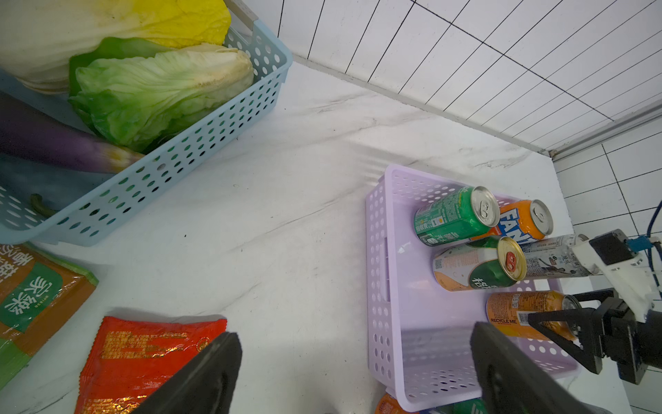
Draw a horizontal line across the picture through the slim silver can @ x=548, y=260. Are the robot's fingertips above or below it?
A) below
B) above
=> A
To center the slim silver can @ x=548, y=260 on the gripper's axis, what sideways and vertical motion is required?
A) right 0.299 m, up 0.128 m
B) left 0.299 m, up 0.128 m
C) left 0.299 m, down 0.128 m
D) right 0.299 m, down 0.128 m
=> D
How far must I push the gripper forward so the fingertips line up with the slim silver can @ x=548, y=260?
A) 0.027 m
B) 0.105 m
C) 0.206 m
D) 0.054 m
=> C
